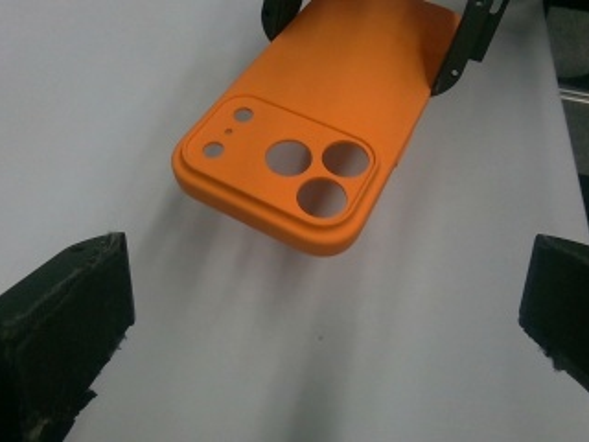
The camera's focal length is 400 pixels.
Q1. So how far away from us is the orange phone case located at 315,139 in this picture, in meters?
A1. 0.148

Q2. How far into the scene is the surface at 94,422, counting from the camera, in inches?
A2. 6.1

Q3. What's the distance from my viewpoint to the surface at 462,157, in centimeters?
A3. 23.8

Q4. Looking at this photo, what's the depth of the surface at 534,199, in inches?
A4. 8.8

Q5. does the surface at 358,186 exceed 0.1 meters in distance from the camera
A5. yes

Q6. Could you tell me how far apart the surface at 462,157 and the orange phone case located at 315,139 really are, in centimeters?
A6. 12.9

